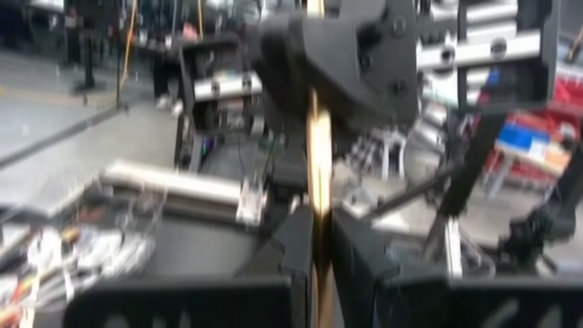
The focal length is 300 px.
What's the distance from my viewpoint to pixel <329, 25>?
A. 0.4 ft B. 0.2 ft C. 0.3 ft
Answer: C
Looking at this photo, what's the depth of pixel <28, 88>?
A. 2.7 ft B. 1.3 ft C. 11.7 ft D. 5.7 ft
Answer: C
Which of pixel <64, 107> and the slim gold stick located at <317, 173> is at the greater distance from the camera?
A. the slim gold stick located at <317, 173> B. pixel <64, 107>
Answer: B
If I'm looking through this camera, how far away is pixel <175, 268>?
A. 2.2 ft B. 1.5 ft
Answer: B
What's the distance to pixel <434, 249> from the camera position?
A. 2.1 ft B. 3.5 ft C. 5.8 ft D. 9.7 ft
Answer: A
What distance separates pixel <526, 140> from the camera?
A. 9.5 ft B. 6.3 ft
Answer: A
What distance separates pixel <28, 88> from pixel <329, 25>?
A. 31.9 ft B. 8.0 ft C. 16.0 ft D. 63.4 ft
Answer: C
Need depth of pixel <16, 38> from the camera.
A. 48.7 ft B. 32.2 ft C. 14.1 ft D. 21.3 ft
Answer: C
